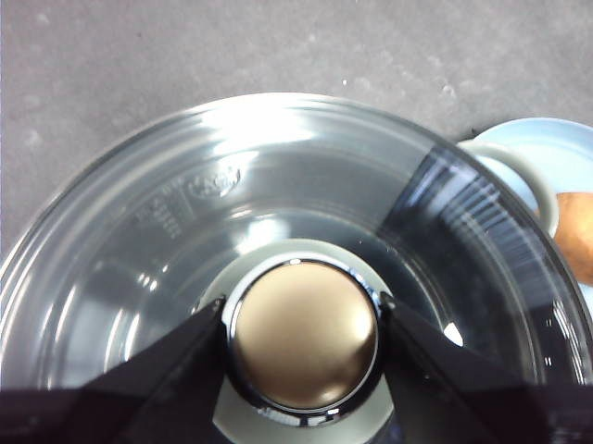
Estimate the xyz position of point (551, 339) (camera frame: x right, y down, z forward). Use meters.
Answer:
(0.105, 0.050, 0.179)

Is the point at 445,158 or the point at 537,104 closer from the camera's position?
the point at 445,158

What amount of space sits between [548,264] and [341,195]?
99 millimetres

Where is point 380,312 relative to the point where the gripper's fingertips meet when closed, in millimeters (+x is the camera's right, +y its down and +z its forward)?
(22, -2, -15)

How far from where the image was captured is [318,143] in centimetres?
20.9

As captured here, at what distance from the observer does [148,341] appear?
21.1 cm

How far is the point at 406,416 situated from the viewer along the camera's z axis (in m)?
0.100

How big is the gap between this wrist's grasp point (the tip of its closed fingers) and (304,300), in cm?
2.2

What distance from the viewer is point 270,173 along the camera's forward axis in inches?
8.32

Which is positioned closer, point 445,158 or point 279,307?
point 279,307

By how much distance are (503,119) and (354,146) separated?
0.770 ft

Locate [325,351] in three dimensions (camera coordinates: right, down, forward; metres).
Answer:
(0.006, 0.033, 0.108)

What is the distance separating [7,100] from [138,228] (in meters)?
0.254

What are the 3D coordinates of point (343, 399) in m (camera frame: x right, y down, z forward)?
(0.010, 0.045, 0.107)

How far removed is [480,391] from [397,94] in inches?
13.62

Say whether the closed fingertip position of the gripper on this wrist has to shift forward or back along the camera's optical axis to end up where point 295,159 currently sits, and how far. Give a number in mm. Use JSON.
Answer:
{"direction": "forward", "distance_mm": 78}

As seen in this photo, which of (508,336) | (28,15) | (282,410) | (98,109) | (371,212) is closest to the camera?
(282,410)

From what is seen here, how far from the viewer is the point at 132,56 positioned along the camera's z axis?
374 mm

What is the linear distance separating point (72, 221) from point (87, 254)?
1.6 cm

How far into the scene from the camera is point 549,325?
0.180 meters

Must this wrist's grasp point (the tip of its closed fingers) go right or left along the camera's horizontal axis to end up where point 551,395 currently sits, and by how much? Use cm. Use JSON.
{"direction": "right", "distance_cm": 3.3}

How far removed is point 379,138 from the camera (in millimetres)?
210

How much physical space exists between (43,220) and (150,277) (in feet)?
0.176

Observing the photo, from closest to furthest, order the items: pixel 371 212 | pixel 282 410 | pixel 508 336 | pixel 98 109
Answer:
pixel 282 410 → pixel 508 336 → pixel 371 212 → pixel 98 109

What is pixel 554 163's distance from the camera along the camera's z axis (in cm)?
36.1

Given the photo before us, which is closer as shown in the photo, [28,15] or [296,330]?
[296,330]

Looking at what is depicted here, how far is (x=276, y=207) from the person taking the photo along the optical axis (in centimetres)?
22.1
